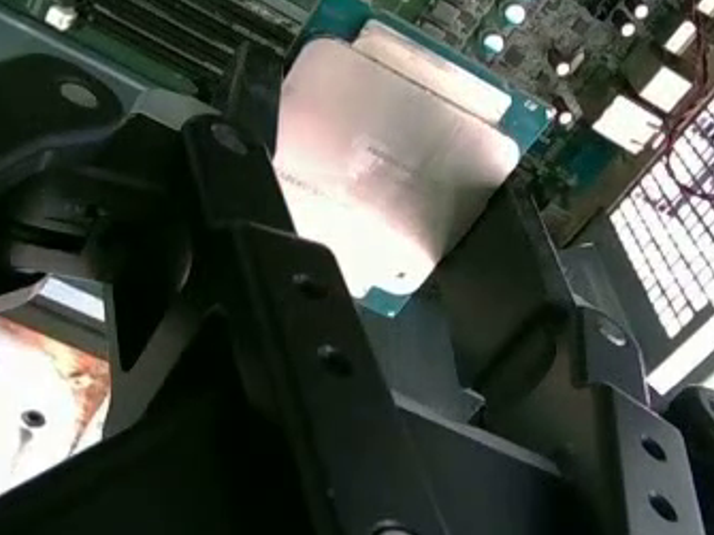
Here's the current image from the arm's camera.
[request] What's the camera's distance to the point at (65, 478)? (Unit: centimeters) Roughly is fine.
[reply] It's about 6 centimeters away.
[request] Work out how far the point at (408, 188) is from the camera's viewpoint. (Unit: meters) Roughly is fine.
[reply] Estimated at 0.15 meters.
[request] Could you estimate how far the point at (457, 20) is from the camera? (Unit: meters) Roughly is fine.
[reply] Around 0.33 meters.
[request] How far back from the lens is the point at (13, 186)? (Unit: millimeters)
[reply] Roughly 94 millimeters from the viewpoint.
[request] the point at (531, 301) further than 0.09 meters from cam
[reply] Yes
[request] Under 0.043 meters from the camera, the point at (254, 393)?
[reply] No
